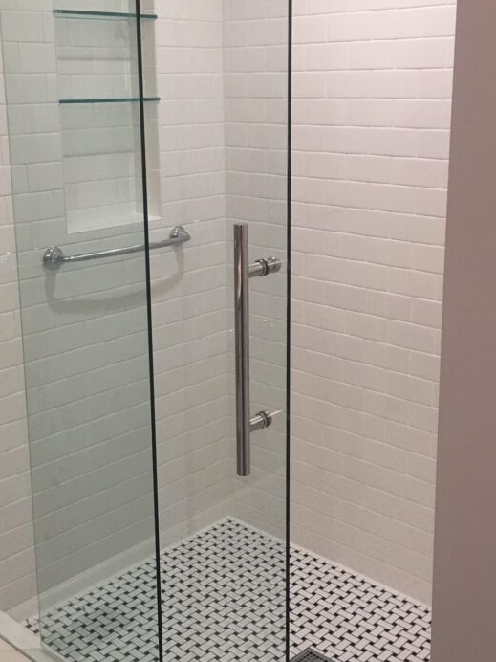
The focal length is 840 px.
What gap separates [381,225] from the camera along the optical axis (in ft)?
8.18

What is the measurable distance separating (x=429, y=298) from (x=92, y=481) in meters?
1.07

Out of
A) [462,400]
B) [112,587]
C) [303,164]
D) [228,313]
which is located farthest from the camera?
[303,164]

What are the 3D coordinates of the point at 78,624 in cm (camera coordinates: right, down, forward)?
(-44, 75, 221)

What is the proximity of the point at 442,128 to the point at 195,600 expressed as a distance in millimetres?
1380

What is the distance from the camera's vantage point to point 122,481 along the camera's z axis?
2.04m

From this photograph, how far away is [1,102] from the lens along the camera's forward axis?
2.12 meters

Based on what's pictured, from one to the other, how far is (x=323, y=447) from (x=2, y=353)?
1107mm

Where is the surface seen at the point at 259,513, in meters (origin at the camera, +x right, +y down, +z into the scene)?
(0.02, 0.38, 1.79)

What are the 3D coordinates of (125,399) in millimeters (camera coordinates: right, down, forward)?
(-288, 160, 1989)

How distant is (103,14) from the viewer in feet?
6.11

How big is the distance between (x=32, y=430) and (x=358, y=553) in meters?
1.17

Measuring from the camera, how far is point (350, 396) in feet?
8.82

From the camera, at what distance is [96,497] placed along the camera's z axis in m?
2.15

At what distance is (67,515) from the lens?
2231mm

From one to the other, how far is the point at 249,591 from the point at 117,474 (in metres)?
0.43

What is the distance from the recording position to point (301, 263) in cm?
272

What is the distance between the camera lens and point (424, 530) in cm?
258

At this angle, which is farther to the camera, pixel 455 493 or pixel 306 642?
pixel 306 642

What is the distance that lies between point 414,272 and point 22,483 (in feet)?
4.14

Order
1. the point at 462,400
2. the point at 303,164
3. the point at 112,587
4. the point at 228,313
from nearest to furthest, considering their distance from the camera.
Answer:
the point at 462,400, the point at 228,313, the point at 112,587, the point at 303,164

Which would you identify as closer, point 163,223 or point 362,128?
point 163,223

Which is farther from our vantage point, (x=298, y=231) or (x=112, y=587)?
(x=298, y=231)
